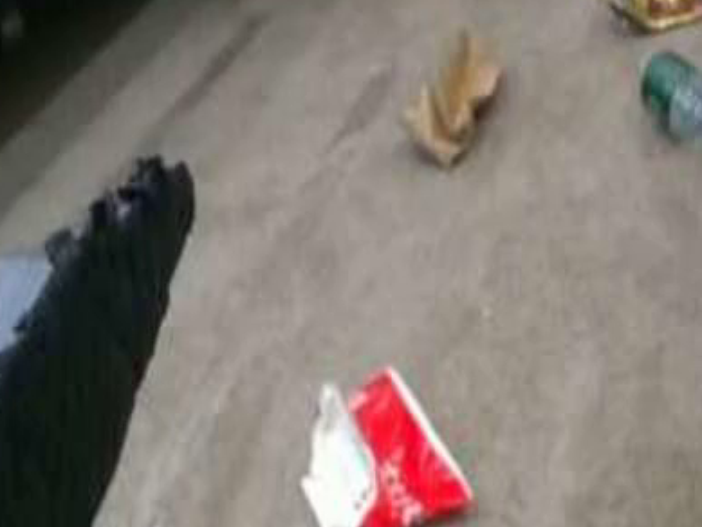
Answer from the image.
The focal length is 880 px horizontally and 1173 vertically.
Where in the image can you see a brown paper bag?
column 453, row 94
Distance, the point at column 340, row 125 to the point at column 508, row 506? I need it in millimetres. A rough figure will do. Write numbers in words.
Five hundred ninety-seven millimetres.
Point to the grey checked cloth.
No grey checked cloth visible.
Now find how far the point at column 693, row 174 is from the red-and-white packet at column 385, row 461. I need it in millimetres. A rough figure will do. Write numbers in words.
Four hundred eight millimetres.
Point to a green bottle.
column 693, row 100
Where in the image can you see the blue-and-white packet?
Not found.
